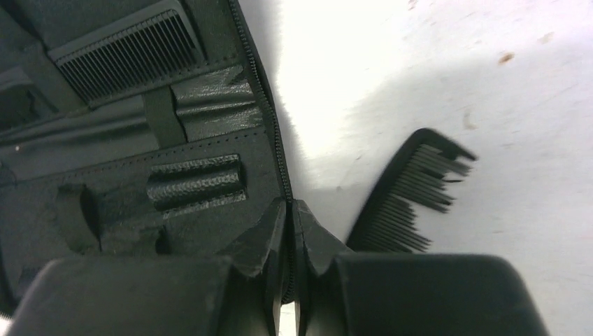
[request] How far away from the viewer does the slim black plastic comb at <384, 197> sit? Give it in cm.
[reply] 14.8 cm
[request] Depth reading at the stowed comb at <126, 53>? Give it in cm.
[reply] 15.3 cm
[request] Find which of point <201, 51> and point <166, 315> lies farther from the camera.
[reply] point <201, 51>
[request] Need depth of point <398, 131> from the camera. Give it in cm.
[reply] 14.2 cm
[request] Looking from the camera, how much further away is point <208, 226> than point <431, 36>? Give it in cm.
[reply] 3.4 cm
[request] How far is point <70, 169> from me, looking through this camera? Give it in cm.
[reply] 17.8 cm
[request] In this picture, how far from the camera is point <263, 56>? Give it in cm.
[reply] 15.1 cm
